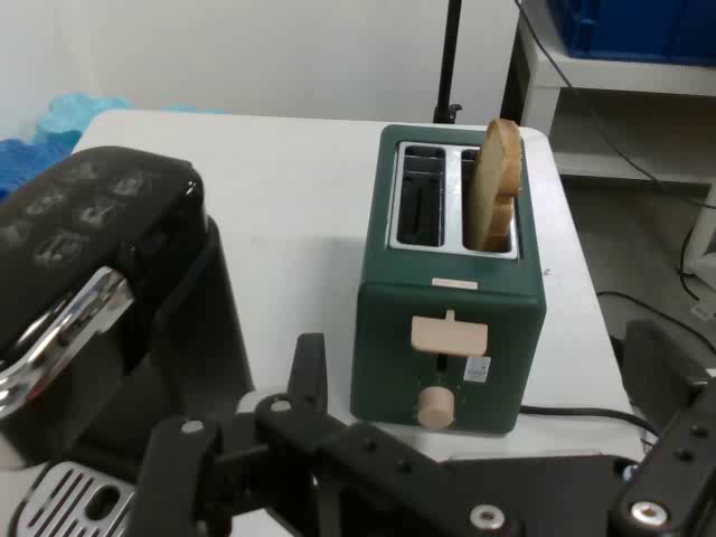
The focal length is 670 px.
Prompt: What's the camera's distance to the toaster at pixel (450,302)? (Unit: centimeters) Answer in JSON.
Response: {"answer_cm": 44.7}

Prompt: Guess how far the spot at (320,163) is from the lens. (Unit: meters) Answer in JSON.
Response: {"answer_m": 0.839}

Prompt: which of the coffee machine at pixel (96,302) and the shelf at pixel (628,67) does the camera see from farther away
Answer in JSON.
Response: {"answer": "shelf"}

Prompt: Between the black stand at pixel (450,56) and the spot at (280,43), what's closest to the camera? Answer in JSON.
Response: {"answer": "black stand at pixel (450,56)"}

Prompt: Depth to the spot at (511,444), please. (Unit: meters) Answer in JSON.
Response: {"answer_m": 0.544}

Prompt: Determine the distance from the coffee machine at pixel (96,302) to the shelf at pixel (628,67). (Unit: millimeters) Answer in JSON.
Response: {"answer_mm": 1152}

